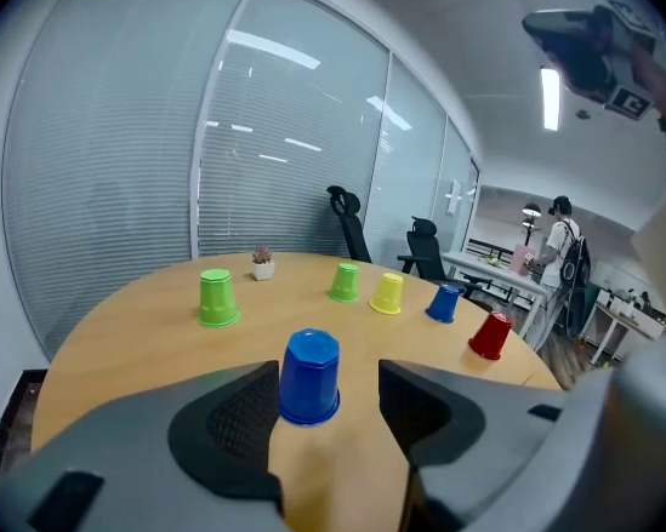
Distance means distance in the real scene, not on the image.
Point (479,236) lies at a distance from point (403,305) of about 441.0 cm.
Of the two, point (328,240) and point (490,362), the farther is point (328,240).
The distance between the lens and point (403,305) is 43.6 cm.
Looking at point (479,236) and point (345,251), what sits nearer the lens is point (345,251).
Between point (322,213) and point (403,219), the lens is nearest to point (322,213).
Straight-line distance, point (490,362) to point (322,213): 104.0 cm.
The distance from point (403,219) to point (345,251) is 70.9 cm.
